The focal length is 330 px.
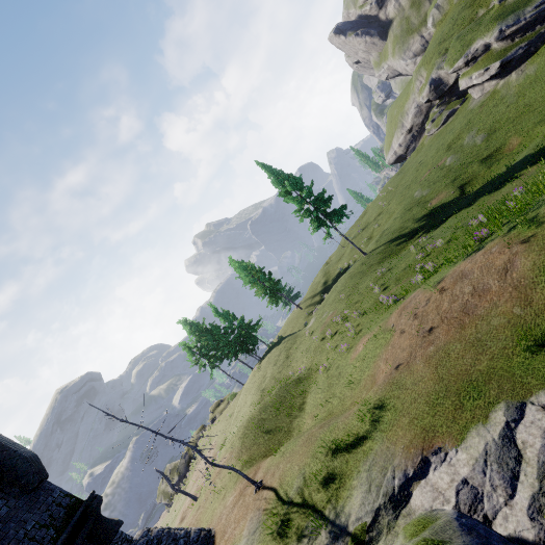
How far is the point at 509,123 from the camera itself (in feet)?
100

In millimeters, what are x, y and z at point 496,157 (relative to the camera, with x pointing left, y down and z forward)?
(-20595, -10493, 29291)

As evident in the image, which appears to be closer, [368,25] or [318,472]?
[318,472]

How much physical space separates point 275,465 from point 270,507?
8.76ft

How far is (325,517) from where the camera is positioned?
35.1 ft

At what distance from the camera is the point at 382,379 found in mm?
13803

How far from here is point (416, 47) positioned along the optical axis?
58772 mm

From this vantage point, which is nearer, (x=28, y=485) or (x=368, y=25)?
(x=28, y=485)

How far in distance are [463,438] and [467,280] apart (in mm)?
6133

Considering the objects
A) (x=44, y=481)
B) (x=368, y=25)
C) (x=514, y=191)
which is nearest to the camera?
(x=44, y=481)

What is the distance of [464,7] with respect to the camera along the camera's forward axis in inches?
1672

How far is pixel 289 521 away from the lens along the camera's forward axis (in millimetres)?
11864

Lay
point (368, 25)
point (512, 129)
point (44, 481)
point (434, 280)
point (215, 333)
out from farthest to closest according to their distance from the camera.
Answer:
point (368, 25)
point (215, 333)
point (512, 129)
point (434, 280)
point (44, 481)

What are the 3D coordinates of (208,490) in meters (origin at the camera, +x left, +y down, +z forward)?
(4.12, 14.37, 22.01)

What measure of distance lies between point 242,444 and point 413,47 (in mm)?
69725

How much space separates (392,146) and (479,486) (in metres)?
61.0

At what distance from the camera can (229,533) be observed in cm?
1518

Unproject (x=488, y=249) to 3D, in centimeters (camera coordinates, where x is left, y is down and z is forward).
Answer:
(-865, -92, 1274)

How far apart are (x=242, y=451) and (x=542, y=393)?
59.2ft

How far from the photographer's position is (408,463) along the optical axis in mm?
9538

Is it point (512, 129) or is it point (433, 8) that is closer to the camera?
point (512, 129)

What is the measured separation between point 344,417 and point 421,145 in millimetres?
48219

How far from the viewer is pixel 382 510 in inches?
361
